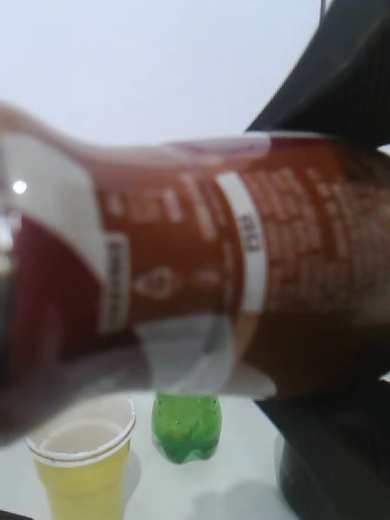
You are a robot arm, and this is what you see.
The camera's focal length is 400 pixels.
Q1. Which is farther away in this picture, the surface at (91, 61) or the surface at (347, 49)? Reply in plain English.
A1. Comparing how far the surface at (91, 61) and the surface at (347, 49) are from the camera, the farther is the surface at (91, 61).

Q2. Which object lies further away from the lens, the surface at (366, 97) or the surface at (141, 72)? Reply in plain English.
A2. Of the pair the surface at (366, 97) and the surface at (141, 72), the one farther out is the surface at (141, 72).

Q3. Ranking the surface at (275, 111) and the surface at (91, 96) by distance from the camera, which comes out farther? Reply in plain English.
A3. Of the surface at (275, 111) and the surface at (91, 96), the one with the larger depth is the surface at (91, 96).

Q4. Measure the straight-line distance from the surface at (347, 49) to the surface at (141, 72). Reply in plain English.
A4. In the real scene, the surface at (347, 49) and the surface at (141, 72) are separated by 520 mm, point to point.

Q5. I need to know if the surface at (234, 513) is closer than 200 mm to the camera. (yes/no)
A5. No.

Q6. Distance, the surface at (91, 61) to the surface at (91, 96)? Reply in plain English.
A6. The actual distance between the surface at (91, 61) and the surface at (91, 96) is close to 42 mm.

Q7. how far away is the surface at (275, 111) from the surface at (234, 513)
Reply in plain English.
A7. distance from the surface at (234, 513) to the surface at (275, 111) is roughly 331 mm

